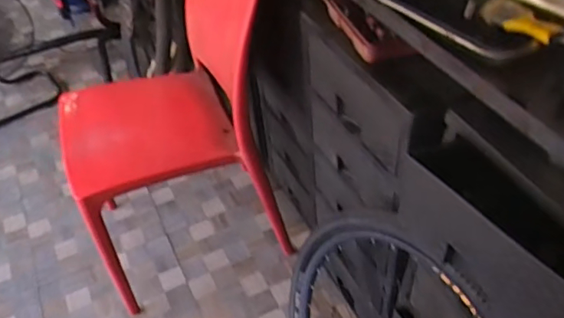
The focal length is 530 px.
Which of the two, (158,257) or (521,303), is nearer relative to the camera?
(521,303)

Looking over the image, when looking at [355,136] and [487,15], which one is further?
[355,136]

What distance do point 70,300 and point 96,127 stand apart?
19.69 inches

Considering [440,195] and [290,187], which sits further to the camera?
[290,187]

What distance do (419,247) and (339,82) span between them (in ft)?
1.092

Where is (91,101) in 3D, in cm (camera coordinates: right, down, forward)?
(-52.0, -15.5, 144.2)

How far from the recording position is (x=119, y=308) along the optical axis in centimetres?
143.5

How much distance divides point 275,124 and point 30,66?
143.6 centimetres

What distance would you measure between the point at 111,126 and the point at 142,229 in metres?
0.356

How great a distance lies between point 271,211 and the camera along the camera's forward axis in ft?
4.499

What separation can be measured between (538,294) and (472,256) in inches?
4.12

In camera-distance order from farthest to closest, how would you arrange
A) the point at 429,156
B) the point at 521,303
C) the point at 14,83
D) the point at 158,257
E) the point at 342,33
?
the point at 14,83 → the point at 158,257 → the point at 342,33 → the point at 429,156 → the point at 521,303

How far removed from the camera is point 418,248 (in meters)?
0.792

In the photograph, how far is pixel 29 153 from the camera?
1.967m

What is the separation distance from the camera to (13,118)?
216.3cm

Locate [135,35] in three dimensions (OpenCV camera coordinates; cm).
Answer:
(-59.6, -49.7, 216.6)

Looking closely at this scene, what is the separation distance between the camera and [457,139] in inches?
29.53

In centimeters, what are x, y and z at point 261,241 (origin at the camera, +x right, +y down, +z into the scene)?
(-6.1, 24.8, 155.2)

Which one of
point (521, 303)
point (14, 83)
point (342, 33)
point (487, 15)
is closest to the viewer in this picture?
point (521, 303)

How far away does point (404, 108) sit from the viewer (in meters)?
0.786

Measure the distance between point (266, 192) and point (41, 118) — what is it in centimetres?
129.5

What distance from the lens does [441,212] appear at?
2.315 ft

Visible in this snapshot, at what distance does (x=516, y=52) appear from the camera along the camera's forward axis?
0.623 m
